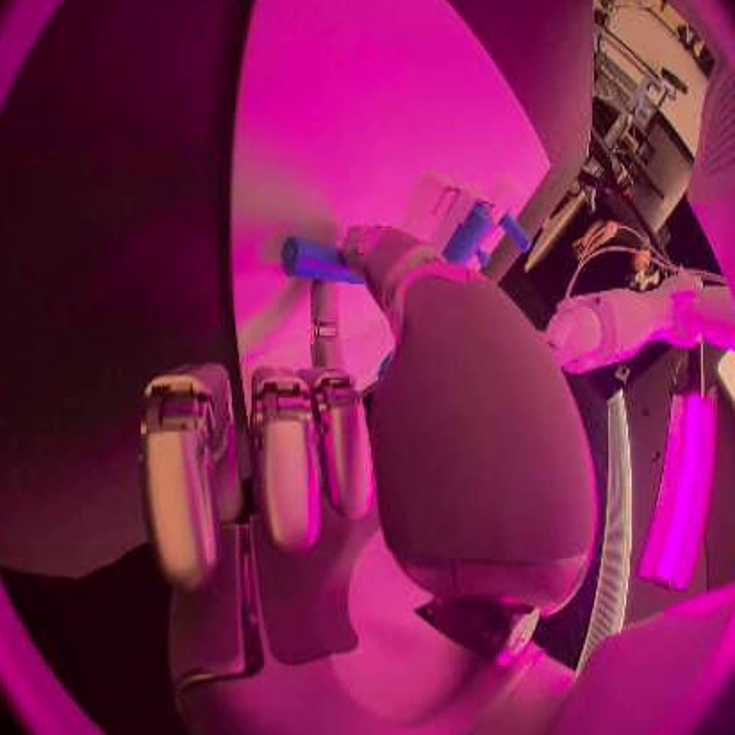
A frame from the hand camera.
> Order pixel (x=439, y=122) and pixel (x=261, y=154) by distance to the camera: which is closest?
pixel (x=261, y=154)
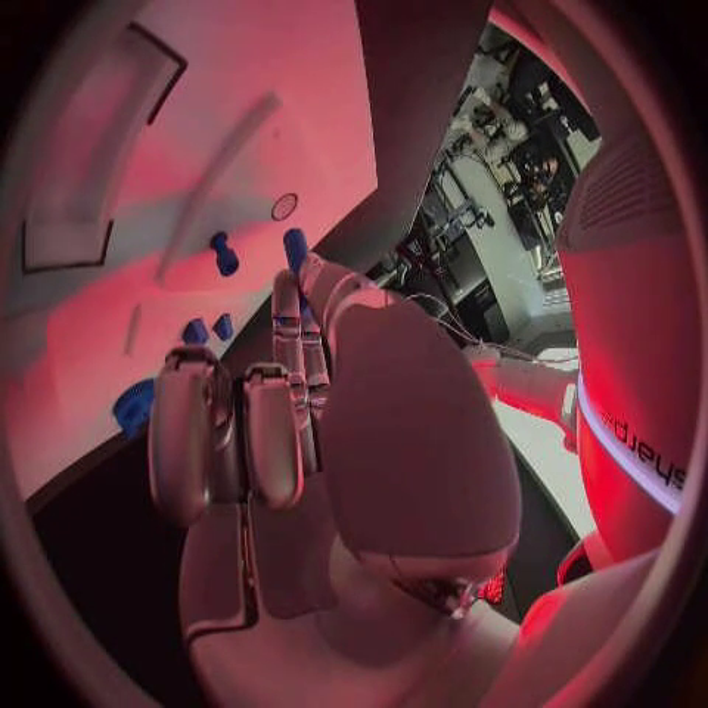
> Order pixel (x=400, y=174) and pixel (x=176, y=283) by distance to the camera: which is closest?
pixel (x=176, y=283)
